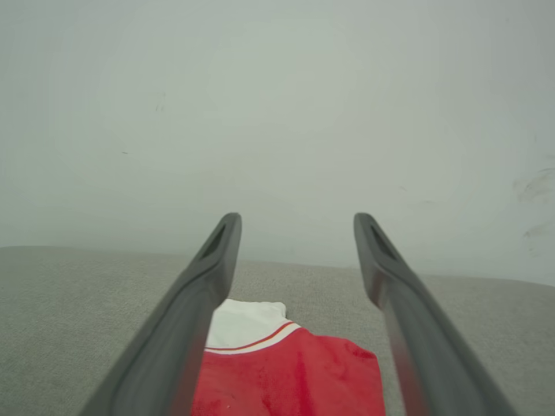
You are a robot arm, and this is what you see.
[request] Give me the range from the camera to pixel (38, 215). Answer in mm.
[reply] 787
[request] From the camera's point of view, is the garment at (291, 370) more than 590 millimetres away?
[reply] Nope
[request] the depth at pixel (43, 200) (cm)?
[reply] 76
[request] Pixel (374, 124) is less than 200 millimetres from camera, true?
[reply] Nope
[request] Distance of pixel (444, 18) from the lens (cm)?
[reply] 44
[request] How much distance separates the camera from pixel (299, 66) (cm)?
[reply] 52
